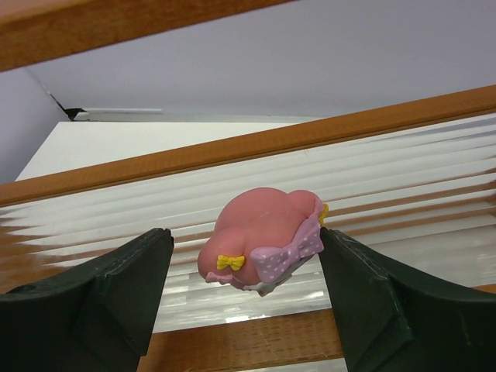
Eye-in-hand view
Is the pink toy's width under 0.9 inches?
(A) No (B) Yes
(A)
